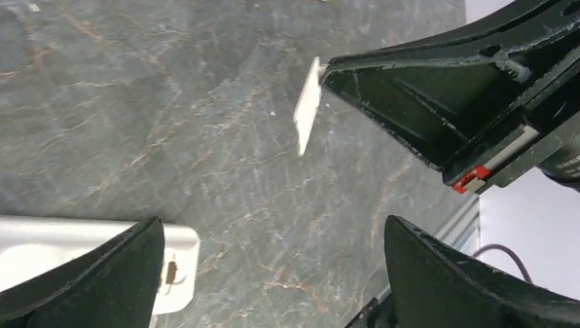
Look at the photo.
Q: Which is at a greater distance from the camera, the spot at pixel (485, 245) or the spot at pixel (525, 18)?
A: the spot at pixel (485, 245)
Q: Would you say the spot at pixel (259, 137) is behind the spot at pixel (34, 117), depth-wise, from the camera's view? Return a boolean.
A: true
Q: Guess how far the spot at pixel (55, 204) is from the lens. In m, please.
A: about 0.194 m
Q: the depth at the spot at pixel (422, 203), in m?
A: about 0.551 m
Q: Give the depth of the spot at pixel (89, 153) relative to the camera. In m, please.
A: about 0.206 m
